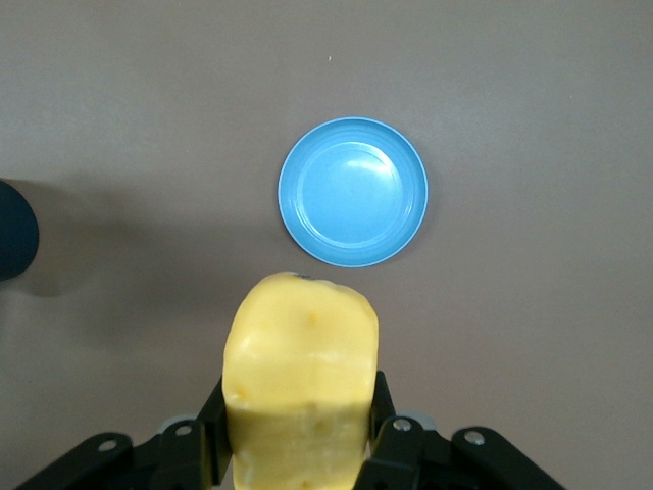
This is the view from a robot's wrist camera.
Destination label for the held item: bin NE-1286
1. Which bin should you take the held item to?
Bin NE-1286
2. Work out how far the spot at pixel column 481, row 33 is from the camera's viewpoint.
0.498 m
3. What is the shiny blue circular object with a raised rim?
A plate
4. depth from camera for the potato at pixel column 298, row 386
0.126 m
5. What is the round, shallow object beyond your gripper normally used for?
Serving or holding food
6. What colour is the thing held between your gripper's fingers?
It is pale yellow.
